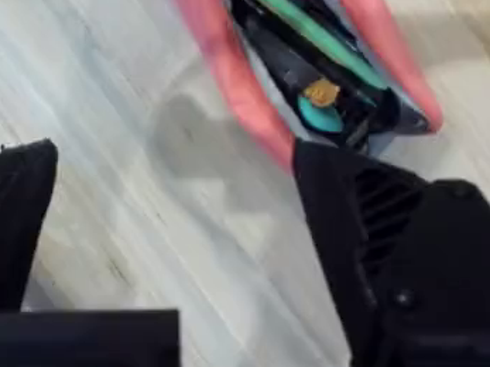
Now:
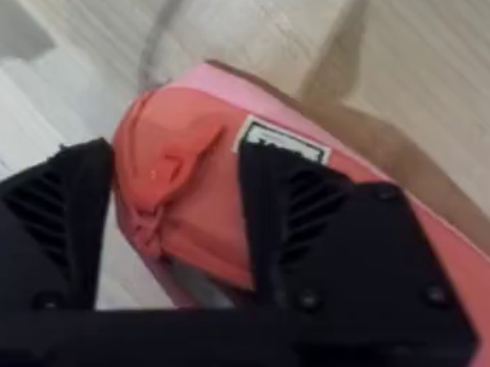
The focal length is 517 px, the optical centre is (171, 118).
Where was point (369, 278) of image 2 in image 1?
on the gripper
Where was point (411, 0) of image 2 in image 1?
out of view
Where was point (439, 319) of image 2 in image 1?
on the gripper
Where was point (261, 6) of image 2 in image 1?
out of view
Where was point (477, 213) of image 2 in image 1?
hidden
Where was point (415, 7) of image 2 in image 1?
out of view
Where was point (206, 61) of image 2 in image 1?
out of view
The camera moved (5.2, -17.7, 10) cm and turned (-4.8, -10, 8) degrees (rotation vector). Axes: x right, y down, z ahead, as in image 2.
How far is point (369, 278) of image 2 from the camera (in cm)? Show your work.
Match in image 1: it moves with the camera, so can't triangulate
Estimated depth ≈ 11.3 cm
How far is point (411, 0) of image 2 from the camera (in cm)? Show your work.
Match in image 1: out of view, so can't triangulate
Estimated depth ≈ 21.5 cm
